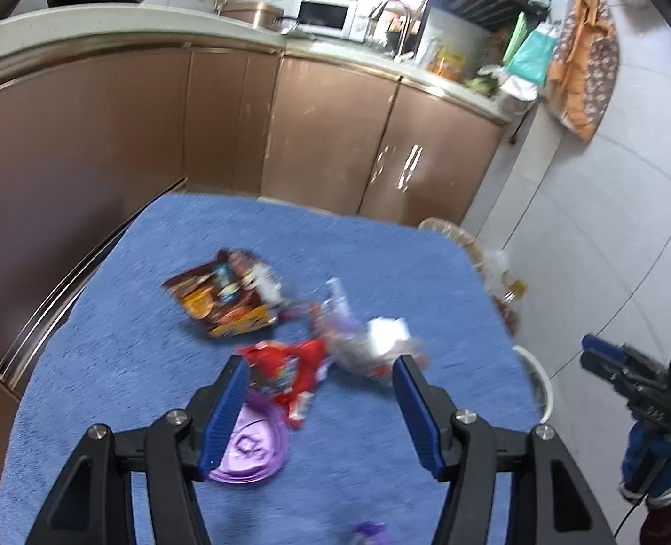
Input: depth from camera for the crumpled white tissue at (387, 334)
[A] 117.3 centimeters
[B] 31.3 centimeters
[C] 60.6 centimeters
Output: [B] 31.3 centimeters
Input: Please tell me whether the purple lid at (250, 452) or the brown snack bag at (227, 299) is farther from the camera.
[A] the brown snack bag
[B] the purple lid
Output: [A] the brown snack bag
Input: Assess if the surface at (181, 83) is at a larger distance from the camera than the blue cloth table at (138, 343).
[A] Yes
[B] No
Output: [A] Yes
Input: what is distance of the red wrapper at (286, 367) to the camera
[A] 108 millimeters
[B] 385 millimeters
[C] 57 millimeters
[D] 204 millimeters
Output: [D] 204 millimeters
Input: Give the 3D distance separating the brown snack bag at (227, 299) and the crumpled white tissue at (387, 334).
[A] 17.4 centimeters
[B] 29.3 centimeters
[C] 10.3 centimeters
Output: [A] 17.4 centimeters
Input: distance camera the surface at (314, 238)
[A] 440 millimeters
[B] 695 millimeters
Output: [A] 440 millimeters
